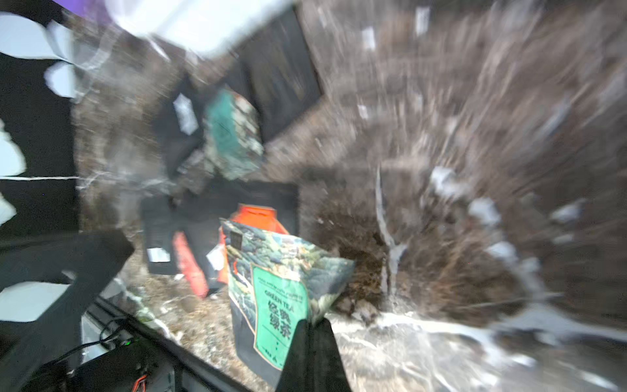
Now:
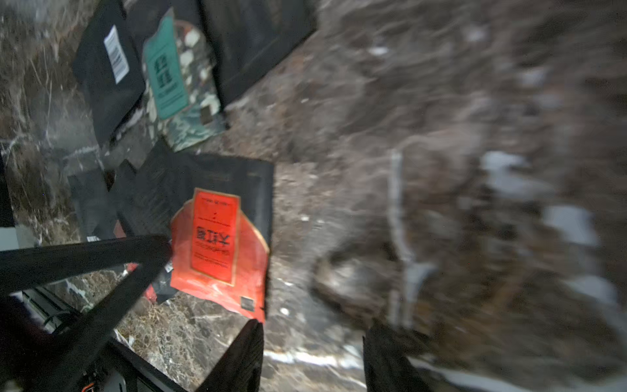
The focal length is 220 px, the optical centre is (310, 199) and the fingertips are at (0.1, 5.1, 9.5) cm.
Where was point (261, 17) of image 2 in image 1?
[289, 91]
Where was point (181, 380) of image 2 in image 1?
[222, 365]
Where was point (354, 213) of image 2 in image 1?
[354, 215]
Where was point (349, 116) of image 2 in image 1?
[347, 151]
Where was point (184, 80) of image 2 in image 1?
[238, 132]
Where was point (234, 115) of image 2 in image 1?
[272, 154]
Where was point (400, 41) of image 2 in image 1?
[374, 102]
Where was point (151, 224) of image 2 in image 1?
[206, 234]
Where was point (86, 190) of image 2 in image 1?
[154, 212]
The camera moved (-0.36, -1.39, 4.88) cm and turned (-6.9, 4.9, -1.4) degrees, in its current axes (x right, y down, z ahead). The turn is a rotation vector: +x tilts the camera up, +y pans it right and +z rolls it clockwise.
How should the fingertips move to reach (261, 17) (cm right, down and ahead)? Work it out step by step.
Same point in image 1: (289, 91)
Lens distortion: small
Corrected for the turn = (289, 91) rotated by (6.9, -4.9, 1.4) degrees = (271, 54)
Disparity in y = 54 - 17 = 37 px
Pixels from centre = 54 - 199 = -145 px
Depth = (focal length * move down - pixels from centre * move ahead) / disparity = (220 * (-1.39) - (-145) * 4.88) / 37 = (-305.8 - (-707.6)) / 37 = 401.8 / 37 = 10.9 cm
Right of the camera: about -2.4 cm
Down from the camera: about -8.5 cm
Offset = (right, down, depth) - fingertips = (-2.4, -8.5, 10.9) - (0.1, 5.1, 9.5) = (-2.5, -13.6, 1.4) cm
If I closed now, would that point be between the fingertips? no
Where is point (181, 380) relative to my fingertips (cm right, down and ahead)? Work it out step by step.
Same point in image 1: (222, 365)
Lens distortion: small
Corrected for the turn = (222, 365) rotated by (6.9, -4.9, 1.4) degrees = (204, 330)
Disparity in y = 330 - 380 = -50 px
Pixels from centre = 330 - 199 = 131 px
Depth = (focal length * move down - pixels from centre * move ahead) / disparity = (220 * (-1.39) - 131 * 4.88) / (-50) = (-305.8 - 639.28) / (-50) = -945.08 / (-50) = 18.9 cm
Right of the camera: about -11.1 cm
Down from the camera: about 14.5 cm
Offset = (right, down, depth) - fingertips = (-11.1, 14.5, 18.9) - (0.1, 5.1, 9.5) = (-11.2, 9.4, 9.4) cm
If I closed now, would that point be between the fingertips? no
